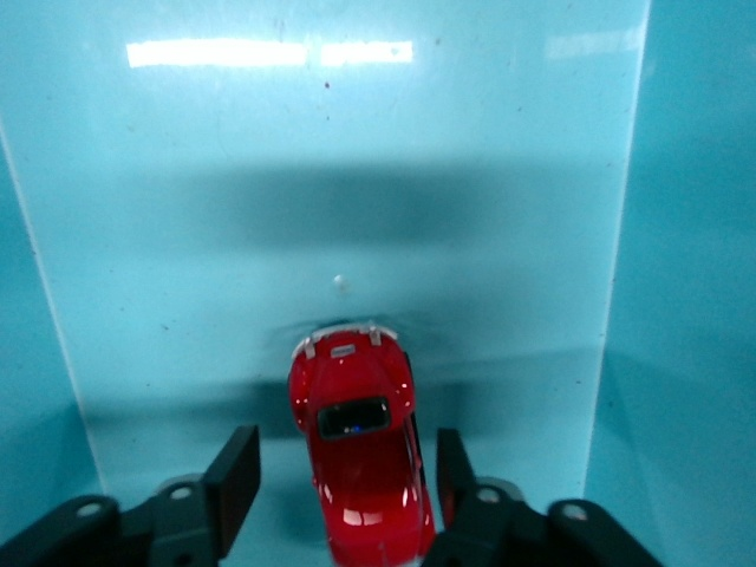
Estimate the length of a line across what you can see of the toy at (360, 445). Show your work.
Physical size ≈ 3.7 cm
Edges: (309, 453), (417, 438)
Size in the image = √((417 - 309)² + (453 - 438)²) = 109 px
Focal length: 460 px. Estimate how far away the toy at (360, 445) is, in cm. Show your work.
Depth = focal length · physical size / size in the image = 460 · 3.7 / 109 = 15.6 cm
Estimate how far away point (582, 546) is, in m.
0.094
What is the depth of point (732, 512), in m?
0.135
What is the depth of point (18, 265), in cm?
15.8
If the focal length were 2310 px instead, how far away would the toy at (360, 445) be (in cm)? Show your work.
Depth = focal length · physical size / size in the image = 2310 · 3.7 / 109 = 78.4 cm
